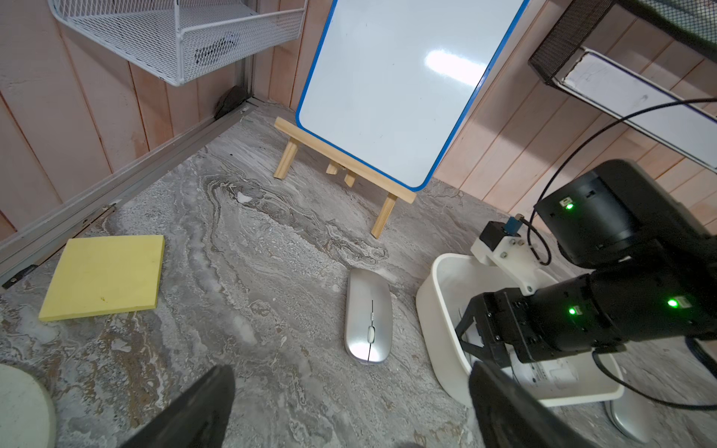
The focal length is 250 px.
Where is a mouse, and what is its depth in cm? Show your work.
Pixel: (369, 310)
Opposite edges: (367, 363), (370, 271)
Size in the image = √((370 - 367)² + (363 - 271)²) = 92 px
Actual size ≈ 10.4 cm
Distance from the camera = focal length × actual size / size in the image = 250 × 10.4 / 92 = 28.3 cm
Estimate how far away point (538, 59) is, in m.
0.399
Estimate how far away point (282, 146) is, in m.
0.459
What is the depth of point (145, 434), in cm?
6.2
